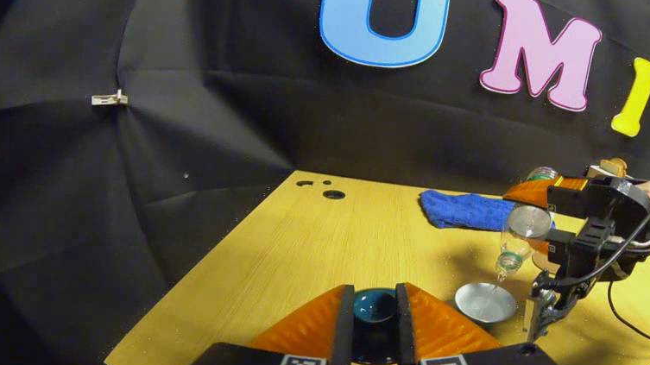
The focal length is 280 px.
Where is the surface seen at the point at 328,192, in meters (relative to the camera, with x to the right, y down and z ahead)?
(0.008, 0.030, 0.694)

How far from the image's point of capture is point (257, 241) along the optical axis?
45.1 cm

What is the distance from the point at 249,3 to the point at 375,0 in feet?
1.020

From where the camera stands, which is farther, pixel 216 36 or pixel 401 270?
pixel 216 36

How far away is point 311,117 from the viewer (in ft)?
2.213

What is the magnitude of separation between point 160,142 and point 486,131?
83.5 cm

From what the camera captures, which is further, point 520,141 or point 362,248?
point 520,141

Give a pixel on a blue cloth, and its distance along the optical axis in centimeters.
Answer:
(463, 209), 56.6 centimeters

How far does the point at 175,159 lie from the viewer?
0.646m

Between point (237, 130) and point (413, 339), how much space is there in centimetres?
71.7

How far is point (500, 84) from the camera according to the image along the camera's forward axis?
0.522 metres

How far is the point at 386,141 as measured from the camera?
67.3 centimetres

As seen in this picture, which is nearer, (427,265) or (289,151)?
(427,265)

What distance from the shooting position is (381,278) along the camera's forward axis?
379 mm

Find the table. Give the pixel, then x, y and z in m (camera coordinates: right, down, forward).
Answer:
(299, 251), at (-0.044, 0.129, 0.437)

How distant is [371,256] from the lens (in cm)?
43.5

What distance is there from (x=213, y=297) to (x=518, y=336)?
392mm

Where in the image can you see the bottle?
(524, 234)

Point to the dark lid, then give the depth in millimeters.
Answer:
[375,308], 124 millimeters

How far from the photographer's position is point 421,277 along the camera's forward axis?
1.245ft

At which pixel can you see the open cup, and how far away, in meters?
(485, 301), 0.280 meters

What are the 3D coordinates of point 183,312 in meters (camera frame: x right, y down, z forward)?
(-0.182, 0.184, 0.270)
